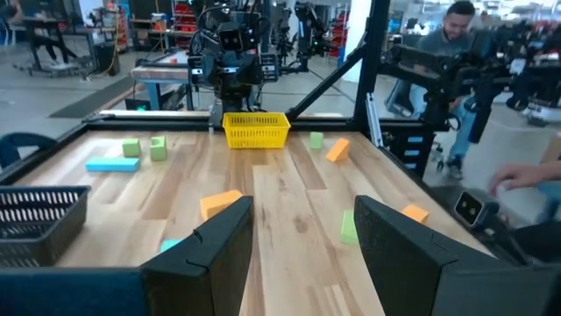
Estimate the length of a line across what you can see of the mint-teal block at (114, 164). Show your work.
Actual span ≈ 9.7 cm
Edges: (86, 164), (139, 164)
Span in pixels = 139 - 86 = 53 px
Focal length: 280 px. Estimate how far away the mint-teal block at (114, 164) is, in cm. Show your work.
Distance from the camera = focal length × actual span / span in pixels = 280 × 9.7 / 53 = 51.2 cm
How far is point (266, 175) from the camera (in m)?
0.55
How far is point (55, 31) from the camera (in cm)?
404.1
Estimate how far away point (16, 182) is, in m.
0.49
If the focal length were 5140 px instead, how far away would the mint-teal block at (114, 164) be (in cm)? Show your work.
Distance from the camera = focal length × actual span / span in pixels = 5140 × 9.7 / 53 = 940.7 cm
